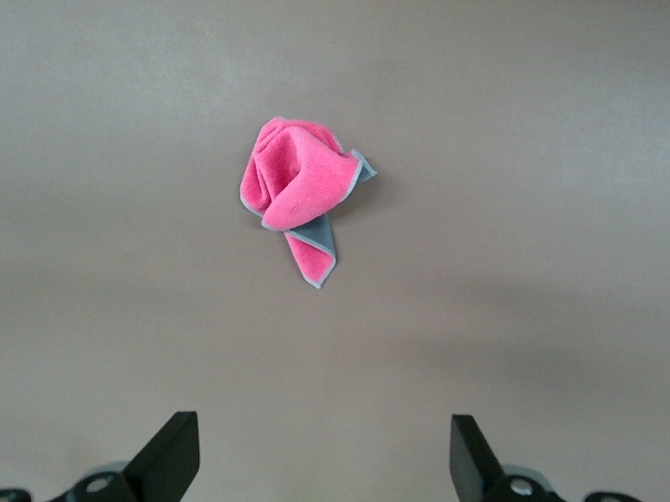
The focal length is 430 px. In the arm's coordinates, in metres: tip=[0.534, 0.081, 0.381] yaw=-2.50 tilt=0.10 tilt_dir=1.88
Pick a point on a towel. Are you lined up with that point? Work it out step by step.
Towel: pixel (299, 174)
Spot straight below the gripper: (355, 252)
Offset right in the image ~ -0.054 m
Offset up in the image ~ 0.095 m
Image right, in the arm's axes = (cos(yaw), sin(yaw)) = (cos(-2.50), sin(-2.50)) = (-0.801, -0.598)
Image up, in the arm's axes = (-sin(yaw), cos(yaw)) = (0.598, -0.801)
Move = offset right * image right + offset up * image up = -0.054 * (-0.801, -0.598) + 0.095 * (0.598, -0.801) = (0.100, -0.044) m
Target = tip + move = (0.534, 0.081) + (0.100, -0.044) = (0.634, 0.037) m
Length of the move = sqrt(0.100**2 + (-0.044)**2) = 0.109 m
Lined up (within 0.02 m)? 0.109 >= 0.02, so no
